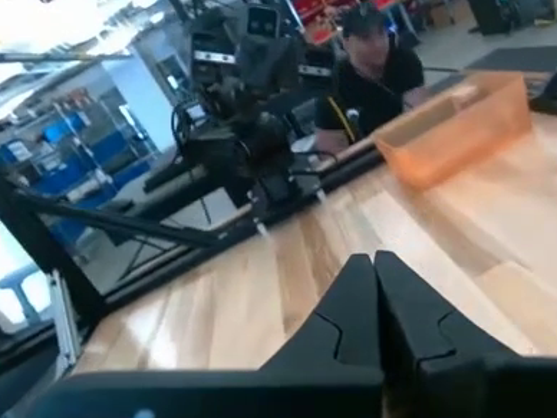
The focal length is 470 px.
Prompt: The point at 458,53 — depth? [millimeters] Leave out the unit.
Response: 5130

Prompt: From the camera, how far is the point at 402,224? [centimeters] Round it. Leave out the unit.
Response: 52

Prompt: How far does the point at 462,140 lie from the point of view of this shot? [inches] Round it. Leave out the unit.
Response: 22

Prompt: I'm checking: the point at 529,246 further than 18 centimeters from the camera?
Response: Yep.

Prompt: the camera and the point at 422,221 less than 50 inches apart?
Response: Yep.

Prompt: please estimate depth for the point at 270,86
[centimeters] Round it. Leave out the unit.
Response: 56

